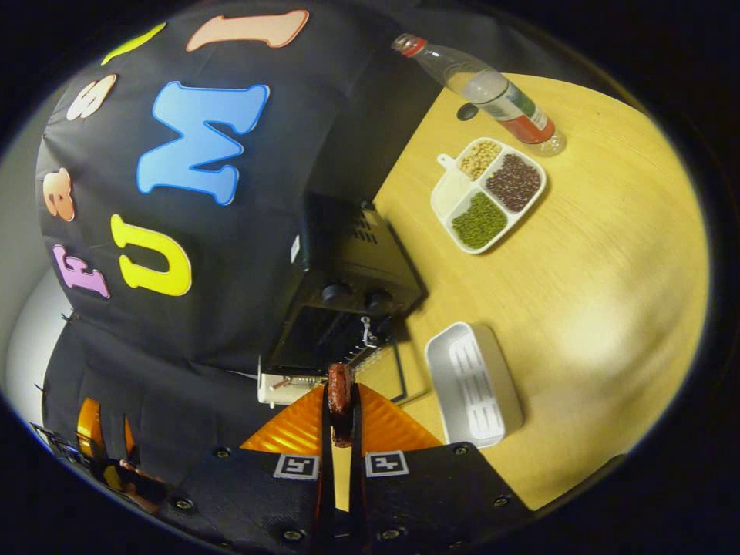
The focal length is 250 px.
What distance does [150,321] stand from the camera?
2.124 feet

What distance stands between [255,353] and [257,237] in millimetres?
525

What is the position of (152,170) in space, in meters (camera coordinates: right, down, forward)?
(-0.507, -0.304, 0.363)

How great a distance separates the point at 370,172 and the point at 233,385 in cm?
101.7

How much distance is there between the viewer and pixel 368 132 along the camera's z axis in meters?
0.433

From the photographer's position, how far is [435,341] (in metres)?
0.267

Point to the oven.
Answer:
[347, 297]

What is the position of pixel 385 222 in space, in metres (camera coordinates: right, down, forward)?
(0.034, -0.128, 0.497)

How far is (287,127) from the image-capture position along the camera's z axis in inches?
15.70

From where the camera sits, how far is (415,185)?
0.426 meters

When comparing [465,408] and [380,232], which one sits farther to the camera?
[380,232]

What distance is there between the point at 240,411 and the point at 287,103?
4.330 ft

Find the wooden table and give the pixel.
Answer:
(605, 254)

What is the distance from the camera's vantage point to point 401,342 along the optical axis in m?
0.379

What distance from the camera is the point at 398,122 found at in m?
0.421

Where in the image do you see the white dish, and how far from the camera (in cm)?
(474, 383), 22.2 cm

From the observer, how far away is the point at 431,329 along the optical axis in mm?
329

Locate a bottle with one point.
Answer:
(482, 86)

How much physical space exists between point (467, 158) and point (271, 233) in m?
0.491

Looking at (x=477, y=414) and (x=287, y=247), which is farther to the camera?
(x=287, y=247)
